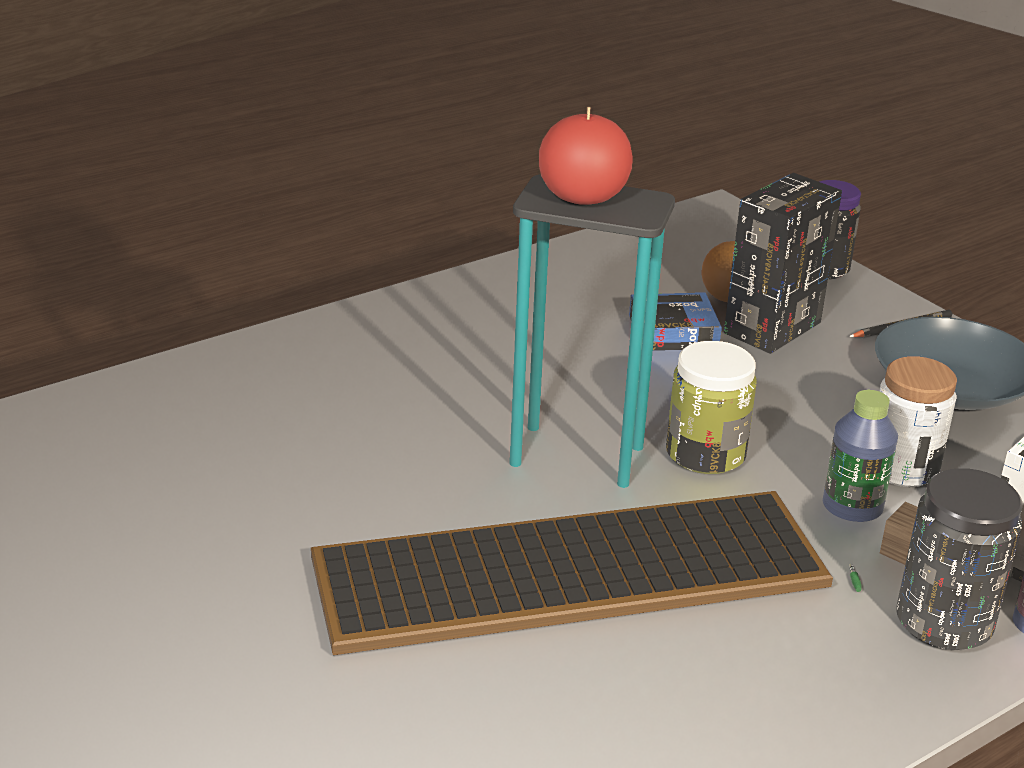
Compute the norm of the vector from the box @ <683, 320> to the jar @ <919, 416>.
1.1 ft
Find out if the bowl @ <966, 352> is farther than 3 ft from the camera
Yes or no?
Yes
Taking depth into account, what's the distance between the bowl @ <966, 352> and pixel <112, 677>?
3.2 ft
